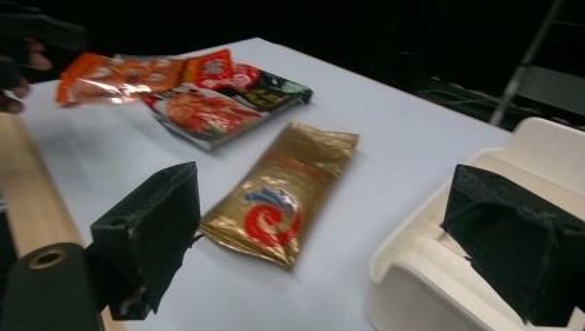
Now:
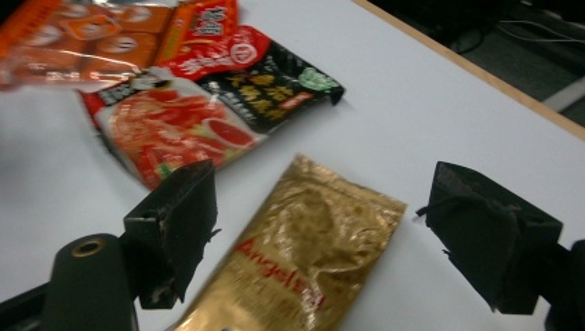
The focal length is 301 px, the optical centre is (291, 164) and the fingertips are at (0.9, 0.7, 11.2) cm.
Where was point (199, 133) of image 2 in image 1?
[225, 110]
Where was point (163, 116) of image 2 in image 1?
[200, 103]
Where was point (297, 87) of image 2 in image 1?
[281, 93]
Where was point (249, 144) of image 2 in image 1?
[257, 116]
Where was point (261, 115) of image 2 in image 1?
[261, 106]
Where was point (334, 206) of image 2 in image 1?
[316, 139]
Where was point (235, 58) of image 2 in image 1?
[236, 82]
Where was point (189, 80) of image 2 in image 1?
[210, 89]
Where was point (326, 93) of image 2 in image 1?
[301, 93]
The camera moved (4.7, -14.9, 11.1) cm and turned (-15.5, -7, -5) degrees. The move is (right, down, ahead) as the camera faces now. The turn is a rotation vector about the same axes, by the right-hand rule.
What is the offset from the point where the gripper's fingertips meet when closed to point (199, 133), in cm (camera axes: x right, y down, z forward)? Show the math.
In image 1: (225, 110)
Lens distortion: small
Corrected for the turn = (225, 110) rotated by (15.5, 7, 5) degrees = (268, 17)
Shift in y = 17 - 133 = -116 px
Pixels from centre = 17 - 164 = -147 px
Depth = (focal length * move down - pixels from centre * move ahead) / shift = (301 * (-14.9) - (-147) * 11.1) / (-116) = (-4484.9 - (-1631.7)) / (-116) = -2853.2 / (-116) = 24.6 cm
Right of the camera = (x - centre x) * depth / focal length = (199 - 291) * 24.6 / 301 = -7.5 cm
Down from the camera = (y - centre y) * depth / focal length = (133 - 164) * 24.6 / 301 = -2.5 cm
From the fingertips = (right, down, depth) - fingertips = (-7.5, -2.5, 24.6) - (0.9, 0.7, 11.2) = (-8.4, -3.2, 13.4) cm
Would the fingertips close on that exact spot? no
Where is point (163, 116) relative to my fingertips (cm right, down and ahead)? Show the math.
In image 1: (200, 103)
Lens distortion: small
Corrected for the turn = (200, 103) rotated by (15.5, 7, 5) degrees = (242, 7)
Shift in y = 7 - 116 = -109 px
Pixels from centre = 7 - 164 = -157 px
Depth = (focal length * move down - pixels from centre * move ahead) / shift = (301 * (-14.9) - (-157) * 11.1) / (-109) = (-4484.9 - (-1742.7)) / (-109) = -2742.2 / (-109) = 25.2 cm
Right of the camera ≈ -10.8 cm
Down from the camera ≈ -4.1 cm
From the fingertips = (right, down, depth) - fingertips = (-10.8, -4.1, 25.2) - (0.9, 0.7, 11.2) = (-11.7, -4.8, 14.0) cm
Would the fingertips close on that exact spot? no
